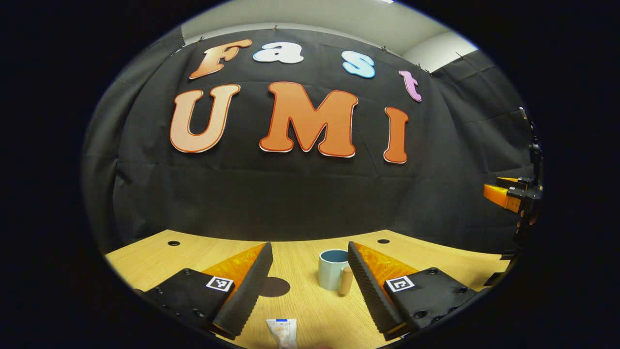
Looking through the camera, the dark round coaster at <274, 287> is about 10.9 inches away.
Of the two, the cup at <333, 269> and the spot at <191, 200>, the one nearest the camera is the cup at <333, 269>.
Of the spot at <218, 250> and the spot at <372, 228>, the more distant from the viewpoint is the spot at <372, 228>.
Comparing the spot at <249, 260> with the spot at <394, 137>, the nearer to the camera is the spot at <249, 260>.
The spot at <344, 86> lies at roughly 22.7 inches from the camera.
